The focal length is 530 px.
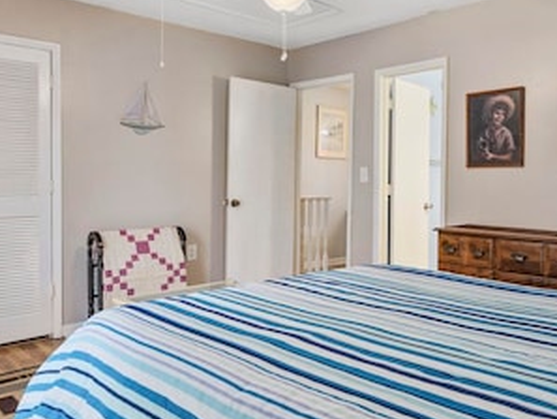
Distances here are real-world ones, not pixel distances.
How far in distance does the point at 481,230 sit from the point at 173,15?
9.46 ft

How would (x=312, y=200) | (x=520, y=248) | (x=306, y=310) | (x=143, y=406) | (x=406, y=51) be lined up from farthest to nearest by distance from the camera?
(x=312, y=200) → (x=406, y=51) → (x=520, y=248) → (x=306, y=310) → (x=143, y=406)

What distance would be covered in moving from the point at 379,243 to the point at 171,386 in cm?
325

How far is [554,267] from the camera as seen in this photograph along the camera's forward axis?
9.27ft

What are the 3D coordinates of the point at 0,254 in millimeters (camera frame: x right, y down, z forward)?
(-1815, 292, 3935)

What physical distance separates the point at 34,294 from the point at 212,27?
2465 millimetres

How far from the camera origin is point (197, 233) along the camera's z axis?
479 centimetres

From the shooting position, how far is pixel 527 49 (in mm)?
3294

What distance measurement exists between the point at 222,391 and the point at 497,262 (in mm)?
2390

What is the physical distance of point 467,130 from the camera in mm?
3664

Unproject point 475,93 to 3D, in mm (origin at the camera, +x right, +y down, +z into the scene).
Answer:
(1415, -832, 3611)

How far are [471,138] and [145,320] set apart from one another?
2.70m

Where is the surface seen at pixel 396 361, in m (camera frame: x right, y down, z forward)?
(0.30, 0.38, 1.31)

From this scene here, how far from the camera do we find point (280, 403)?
1.12m

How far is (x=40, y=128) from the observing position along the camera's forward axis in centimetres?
401

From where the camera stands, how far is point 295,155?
525cm

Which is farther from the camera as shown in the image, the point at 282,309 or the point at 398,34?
the point at 398,34

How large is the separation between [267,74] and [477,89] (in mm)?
2209

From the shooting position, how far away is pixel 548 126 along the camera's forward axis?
126 inches

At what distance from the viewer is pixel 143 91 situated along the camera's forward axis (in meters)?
4.24

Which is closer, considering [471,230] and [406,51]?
[471,230]

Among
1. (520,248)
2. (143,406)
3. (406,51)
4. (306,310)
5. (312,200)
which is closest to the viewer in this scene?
(143,406)

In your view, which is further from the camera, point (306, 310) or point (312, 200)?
point (312, 200)
